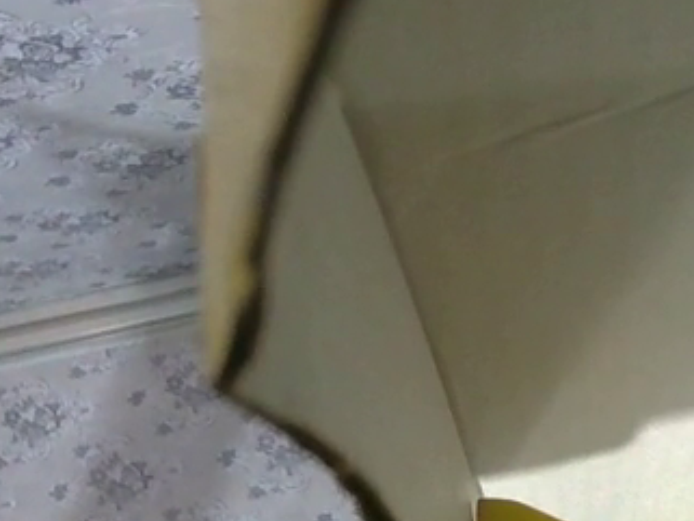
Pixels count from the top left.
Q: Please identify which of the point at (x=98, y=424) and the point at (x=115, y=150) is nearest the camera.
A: the point at (x=115, y=150)
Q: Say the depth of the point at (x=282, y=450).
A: about 64.1 cm
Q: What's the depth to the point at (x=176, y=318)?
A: about 67.6 cm
